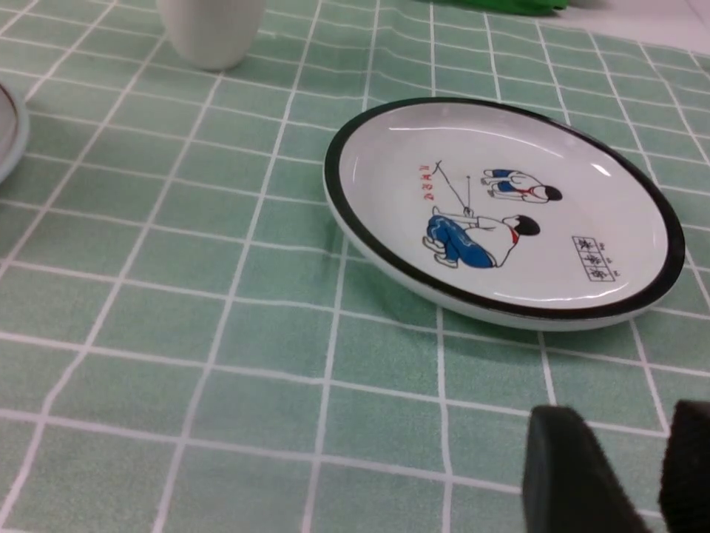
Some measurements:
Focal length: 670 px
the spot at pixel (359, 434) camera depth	26 centimetres.
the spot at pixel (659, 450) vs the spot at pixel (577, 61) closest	The spot at pixel (659, 450).
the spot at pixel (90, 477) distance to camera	23 centimetres.
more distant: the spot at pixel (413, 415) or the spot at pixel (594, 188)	The spot at pixel (594, 188).
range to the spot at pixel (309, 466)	25 centimetres.
